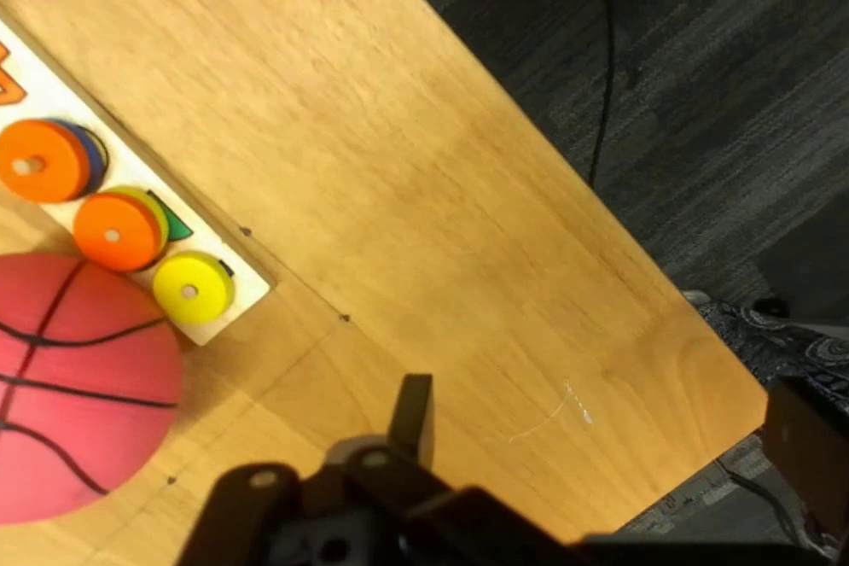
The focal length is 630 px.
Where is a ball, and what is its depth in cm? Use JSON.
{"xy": [58, 357], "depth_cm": 24.8}
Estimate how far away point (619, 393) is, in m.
0.373
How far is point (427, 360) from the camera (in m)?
0.358
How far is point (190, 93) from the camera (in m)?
0.295
